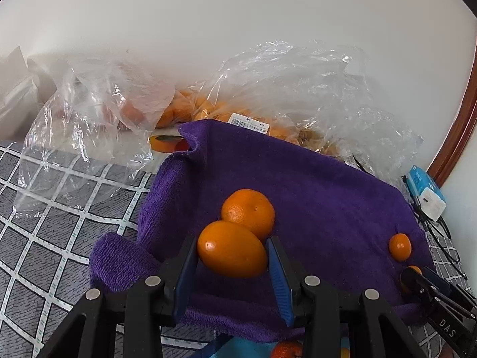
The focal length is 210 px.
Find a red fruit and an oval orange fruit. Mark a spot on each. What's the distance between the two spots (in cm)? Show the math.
Red fruit: pixel (286, 355), depth ≈ 9.4 cm
Oval orange fruit: pixel (230, 250), depth ≈ 10.2 cm
Offset in the image plane ≈ 7.9 cm
Depth offset = 10.2 - 9.4 = 0.8 cm
Straight-line distance = sqrt(offset in the image plane^2 + depth offset^2) = sqrt(7.9^2 + 0.8^2) = 7.9 cm
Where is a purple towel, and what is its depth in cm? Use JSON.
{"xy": [338, 217], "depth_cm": 22.0}
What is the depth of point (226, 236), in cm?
10.6
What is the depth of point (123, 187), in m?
0.172
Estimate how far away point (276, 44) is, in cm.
24.2
